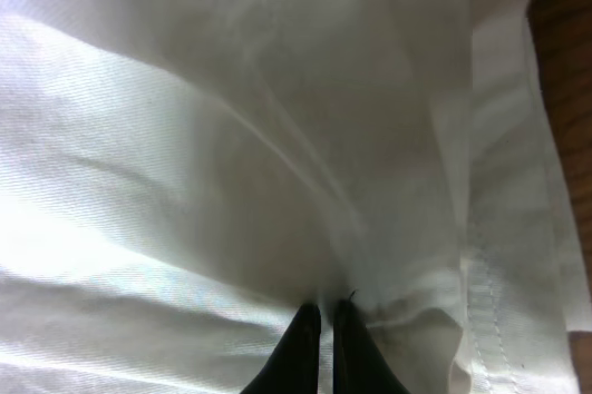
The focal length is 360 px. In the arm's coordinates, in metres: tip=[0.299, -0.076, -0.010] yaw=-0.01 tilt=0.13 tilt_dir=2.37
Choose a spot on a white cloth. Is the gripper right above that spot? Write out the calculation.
White cloth: pixel (226, 163)
Going straight down, the gripper lands at: (326, 324)
Offset right in the image ≈ -0.023 m
Offset up in the image ≈ 0.045 m
Image right, in the arm's axes = (cos(yaw), sin(yaw)) = (cos(-0.01), sin(-0.01)) = (1.000, -0.010)
Image up, in the arm's axes = (-sin(yaw), cos(yaw)) = (0.010, 1.000)
Move = offset right * image right + offset up * image up = -0.023 * (1.000, -0.010) + 0.045 * (0.010, 1.000) = (-0.023, 0.045) m
Goal = tip + move = (0.299, -0.076) + (-0.023, 0.045) = (0.276, -0.031) m
Length of the move = sqrt((-0.023)^2 + 0.045^2) = 0.051 m
Lined up (within 0.02 m)? 0.051 >= 0.02, so no
